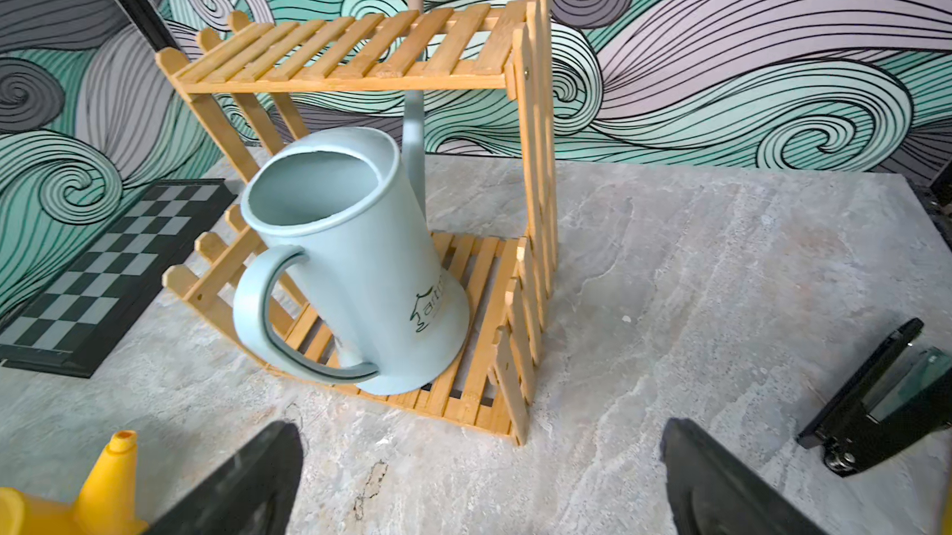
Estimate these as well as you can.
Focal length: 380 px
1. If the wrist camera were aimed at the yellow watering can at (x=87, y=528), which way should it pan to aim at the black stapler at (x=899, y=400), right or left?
Right
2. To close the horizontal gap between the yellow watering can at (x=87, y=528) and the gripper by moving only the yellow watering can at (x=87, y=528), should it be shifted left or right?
Right
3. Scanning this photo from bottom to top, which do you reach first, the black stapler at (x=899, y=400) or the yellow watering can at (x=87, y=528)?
The yellow watering can
